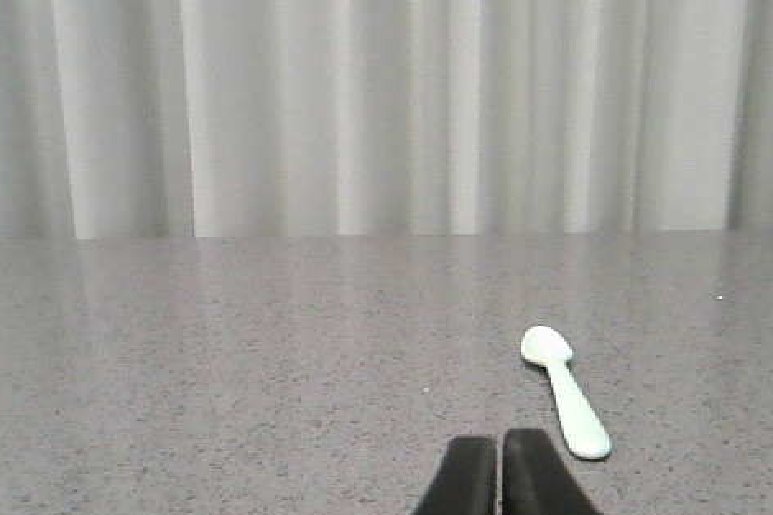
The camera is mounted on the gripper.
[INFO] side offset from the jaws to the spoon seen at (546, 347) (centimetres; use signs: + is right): +4.0
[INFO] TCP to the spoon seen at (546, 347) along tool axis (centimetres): 36.1
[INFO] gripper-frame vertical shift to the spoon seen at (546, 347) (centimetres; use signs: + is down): +15.7
